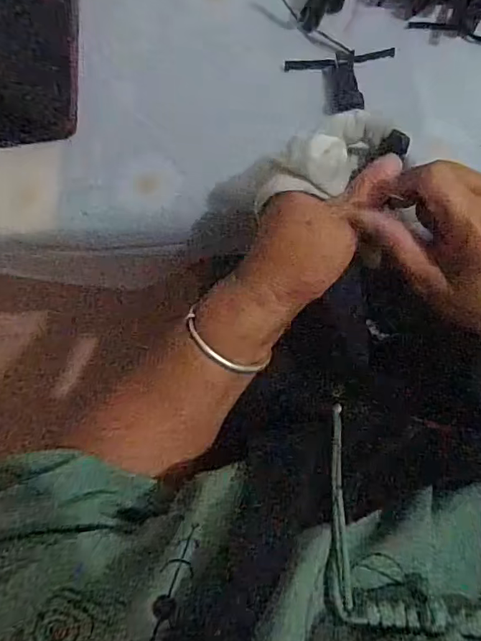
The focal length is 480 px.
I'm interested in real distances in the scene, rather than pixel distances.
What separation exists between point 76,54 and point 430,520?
0.406 m

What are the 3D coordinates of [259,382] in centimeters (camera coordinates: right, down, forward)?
(1.6, 3.8, 33.6)

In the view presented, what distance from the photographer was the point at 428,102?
1.035 feet

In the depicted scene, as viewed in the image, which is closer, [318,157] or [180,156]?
[318,157]

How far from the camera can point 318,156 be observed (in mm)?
242

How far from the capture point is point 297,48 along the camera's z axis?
340 mm

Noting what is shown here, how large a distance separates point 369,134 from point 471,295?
0.113m

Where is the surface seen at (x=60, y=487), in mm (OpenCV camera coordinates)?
(-90, 83, 291)

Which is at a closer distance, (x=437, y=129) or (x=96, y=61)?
(x=437, y=129)

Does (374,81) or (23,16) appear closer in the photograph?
(374,81)

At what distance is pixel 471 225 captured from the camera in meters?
0.207

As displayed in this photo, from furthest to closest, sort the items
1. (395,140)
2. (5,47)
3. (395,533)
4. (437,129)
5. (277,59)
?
(5,47), (277,59), (437,129), (395,140), (395,533)

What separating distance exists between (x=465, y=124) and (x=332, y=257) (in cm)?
16.4

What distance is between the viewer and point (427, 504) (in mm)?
251

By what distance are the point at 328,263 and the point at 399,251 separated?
0.131 ft

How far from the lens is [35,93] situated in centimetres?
37.5

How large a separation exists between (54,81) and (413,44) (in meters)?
0.283

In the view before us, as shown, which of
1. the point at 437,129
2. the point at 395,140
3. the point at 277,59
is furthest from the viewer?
the point at 277,59

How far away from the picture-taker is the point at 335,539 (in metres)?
0.230

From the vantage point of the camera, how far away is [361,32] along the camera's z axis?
1.090ft

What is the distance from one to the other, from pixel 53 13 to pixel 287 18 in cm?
18.9

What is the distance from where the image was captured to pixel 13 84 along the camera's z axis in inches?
14.80

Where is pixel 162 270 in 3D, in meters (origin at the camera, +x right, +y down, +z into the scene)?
(-0.054, -0.041, 0.366)
